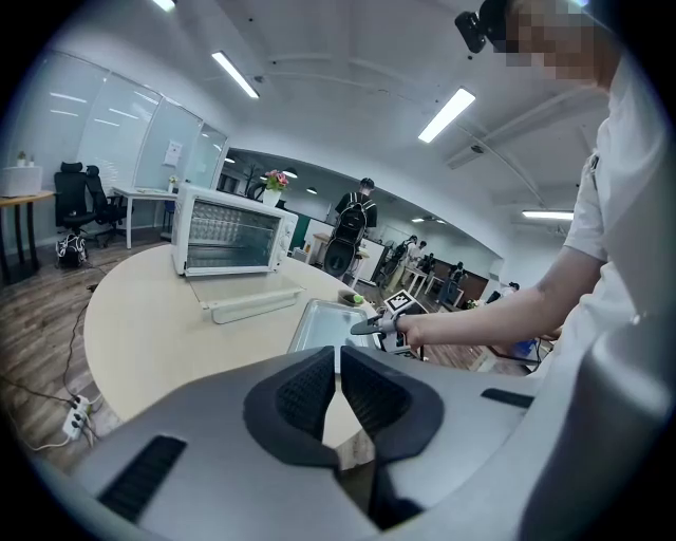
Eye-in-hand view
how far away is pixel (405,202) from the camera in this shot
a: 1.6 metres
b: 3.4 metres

b

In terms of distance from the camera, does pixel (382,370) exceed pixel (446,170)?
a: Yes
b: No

b

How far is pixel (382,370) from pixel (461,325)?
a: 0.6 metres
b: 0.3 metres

b

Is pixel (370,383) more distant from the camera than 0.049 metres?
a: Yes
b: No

a

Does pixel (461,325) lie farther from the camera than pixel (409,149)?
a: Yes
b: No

b

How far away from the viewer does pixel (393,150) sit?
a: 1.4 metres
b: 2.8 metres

b

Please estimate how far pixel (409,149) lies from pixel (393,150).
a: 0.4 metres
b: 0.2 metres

a

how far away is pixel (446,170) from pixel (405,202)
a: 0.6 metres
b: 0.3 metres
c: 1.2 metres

c

